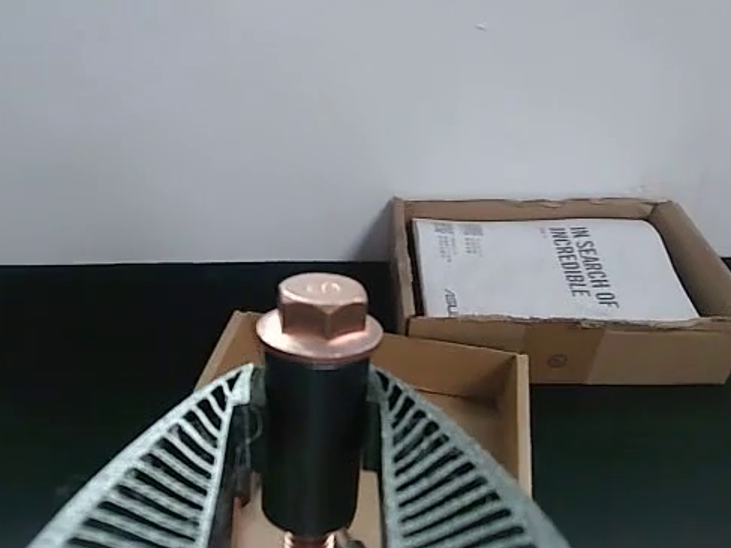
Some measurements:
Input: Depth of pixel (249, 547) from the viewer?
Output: 30 cm
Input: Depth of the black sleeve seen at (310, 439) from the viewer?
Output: 13 cm
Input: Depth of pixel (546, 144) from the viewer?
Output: 42 cm
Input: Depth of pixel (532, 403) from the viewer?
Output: 37 cm
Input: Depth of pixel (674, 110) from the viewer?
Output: 41 cm
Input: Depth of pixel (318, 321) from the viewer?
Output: 12 cm
